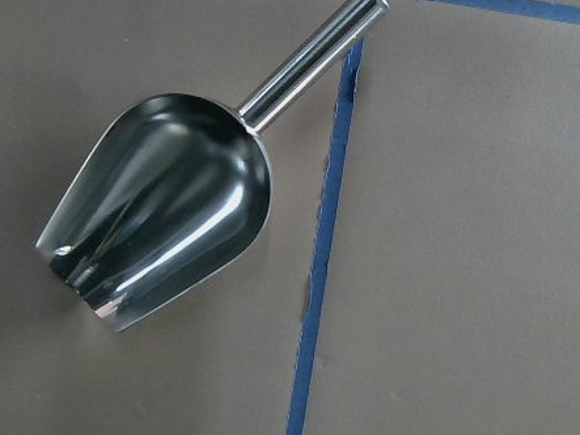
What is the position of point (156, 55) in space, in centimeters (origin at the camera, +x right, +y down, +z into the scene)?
(-7.9, -9.6, 35.7)

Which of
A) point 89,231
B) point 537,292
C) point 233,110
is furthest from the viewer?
point 537,292

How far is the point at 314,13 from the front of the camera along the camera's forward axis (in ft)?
1.157

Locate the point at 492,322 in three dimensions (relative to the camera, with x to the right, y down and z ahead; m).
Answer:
(0.124, 0.065, 0.369)

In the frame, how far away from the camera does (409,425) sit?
0.376 m

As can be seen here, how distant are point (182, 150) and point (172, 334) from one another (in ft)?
0.384

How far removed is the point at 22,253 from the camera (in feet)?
1.214

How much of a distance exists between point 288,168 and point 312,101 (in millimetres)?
42

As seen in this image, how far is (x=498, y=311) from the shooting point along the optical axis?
1.209 ft

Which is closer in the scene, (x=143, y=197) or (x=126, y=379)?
(x=143, y=197)

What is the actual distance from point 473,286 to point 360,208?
0.084 m

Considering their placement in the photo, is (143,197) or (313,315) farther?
(313,315)

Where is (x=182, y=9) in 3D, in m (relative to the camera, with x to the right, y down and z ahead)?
(-0.063, -0.122, 0.354)

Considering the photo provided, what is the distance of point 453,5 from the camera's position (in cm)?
35.1

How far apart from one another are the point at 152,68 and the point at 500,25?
209 mm

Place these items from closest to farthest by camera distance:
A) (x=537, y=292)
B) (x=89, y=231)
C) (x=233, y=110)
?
1. (x=233, y=110)
2. (x=89, y=231)
3. (x=537, y=292)

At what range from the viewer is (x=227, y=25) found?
0.354 meters

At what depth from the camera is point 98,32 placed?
356 mm

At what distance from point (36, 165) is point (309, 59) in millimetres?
177

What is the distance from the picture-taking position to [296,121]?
0.359m

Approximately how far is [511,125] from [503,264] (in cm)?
8.5

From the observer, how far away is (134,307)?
354 millimetres

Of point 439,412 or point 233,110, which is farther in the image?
point 439,412
